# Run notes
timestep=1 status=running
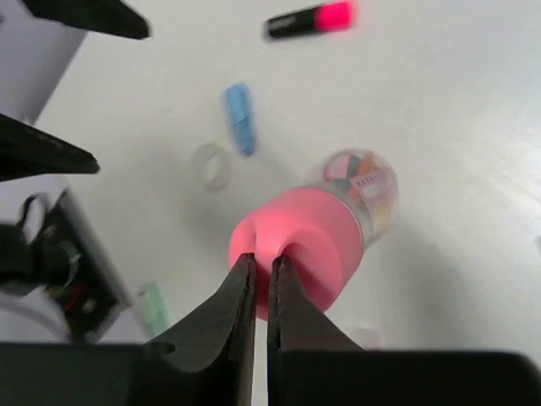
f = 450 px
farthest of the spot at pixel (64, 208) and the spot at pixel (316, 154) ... The spot at pixel (64, 208).
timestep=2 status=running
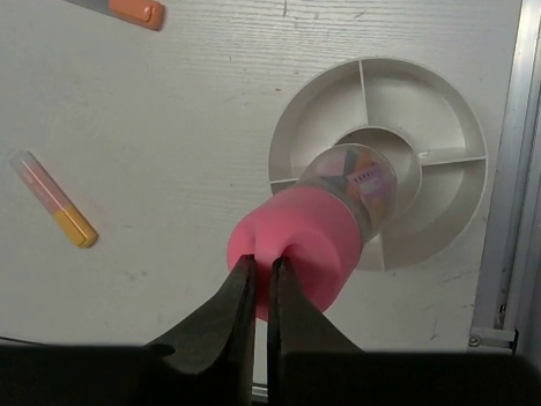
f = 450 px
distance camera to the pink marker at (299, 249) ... 145 mm.
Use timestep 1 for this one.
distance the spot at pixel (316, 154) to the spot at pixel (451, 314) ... 203 mm.
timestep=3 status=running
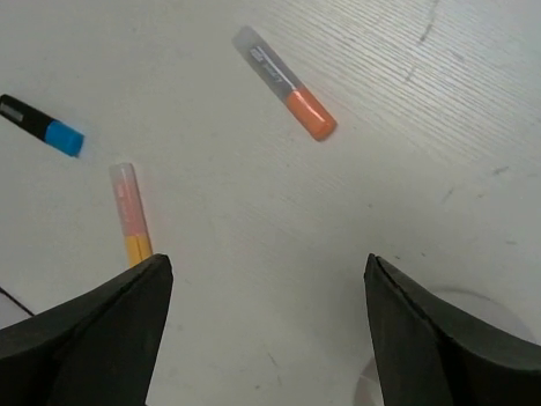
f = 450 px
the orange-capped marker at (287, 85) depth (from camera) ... 390 mm.
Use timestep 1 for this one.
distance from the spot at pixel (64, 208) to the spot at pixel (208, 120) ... 284 mm.
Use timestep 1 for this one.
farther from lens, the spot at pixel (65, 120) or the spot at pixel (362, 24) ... The spot at pixel (65, 120).
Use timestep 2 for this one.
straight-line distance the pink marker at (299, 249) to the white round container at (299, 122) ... 218 mm.
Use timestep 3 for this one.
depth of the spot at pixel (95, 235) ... 489 mm.
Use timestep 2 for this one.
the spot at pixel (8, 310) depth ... 535 mm.
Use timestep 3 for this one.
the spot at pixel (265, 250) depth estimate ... 432 mm.
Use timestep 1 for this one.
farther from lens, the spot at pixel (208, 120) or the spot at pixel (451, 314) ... The spot at pixel (208, 120).
